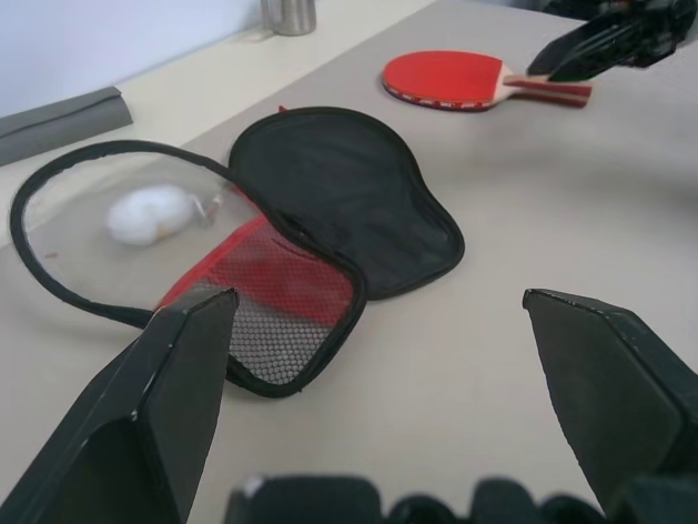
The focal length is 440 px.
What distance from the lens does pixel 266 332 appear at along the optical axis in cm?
28.4

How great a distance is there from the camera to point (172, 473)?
0.07m

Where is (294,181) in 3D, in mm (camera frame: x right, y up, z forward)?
(-49, 73, 397)

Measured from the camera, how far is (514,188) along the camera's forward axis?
399 mm

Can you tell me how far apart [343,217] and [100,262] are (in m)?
0.19

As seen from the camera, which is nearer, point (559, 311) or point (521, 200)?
point (559, 311)

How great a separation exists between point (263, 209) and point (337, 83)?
0.874 ft

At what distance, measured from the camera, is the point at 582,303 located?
84mm

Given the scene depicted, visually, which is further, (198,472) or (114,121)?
(114,121)

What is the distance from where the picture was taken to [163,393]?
6.4cm

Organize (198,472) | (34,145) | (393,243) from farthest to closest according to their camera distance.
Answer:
(34,145)
(393,243)
(198,472)

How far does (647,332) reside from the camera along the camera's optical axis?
7.2 centimetres

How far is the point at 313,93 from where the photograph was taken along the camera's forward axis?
52.3 cm

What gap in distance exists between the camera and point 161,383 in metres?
0.06

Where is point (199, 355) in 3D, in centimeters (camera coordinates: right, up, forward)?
(-2.7, -1.7, 7.7)

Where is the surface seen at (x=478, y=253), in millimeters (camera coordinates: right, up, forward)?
(102, 6, 344)

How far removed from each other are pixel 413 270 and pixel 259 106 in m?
0.30

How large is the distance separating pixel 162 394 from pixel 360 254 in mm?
275

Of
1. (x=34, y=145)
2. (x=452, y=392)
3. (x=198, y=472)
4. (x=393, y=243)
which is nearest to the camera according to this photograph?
(x=198, y=472)

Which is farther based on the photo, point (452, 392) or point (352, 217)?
point (352, 217)

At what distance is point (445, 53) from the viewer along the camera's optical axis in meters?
0.59

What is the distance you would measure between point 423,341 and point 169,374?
239 mm

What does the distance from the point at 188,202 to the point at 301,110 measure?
0.591ft
